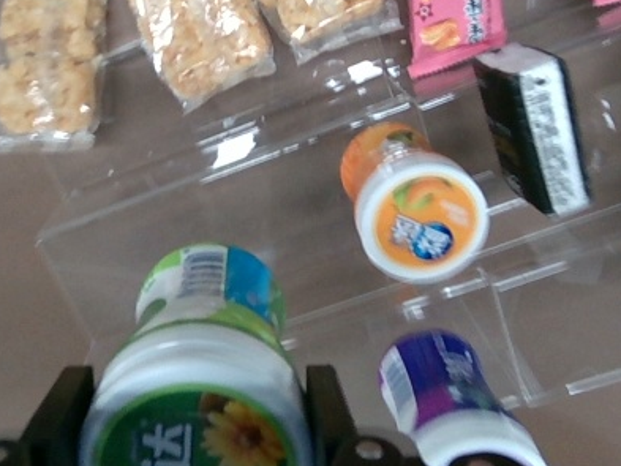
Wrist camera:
Report the depth value at pixel (7, 281). I need it in millimeters.
446
Depth check: which is nearer the camera, pixel (384, 161) or pixel (267, 217)?
pixel (384, 161)
which of pixel (190, 138) and pixel (288, 5) does the camera see from farther away
pixel (190, 138)
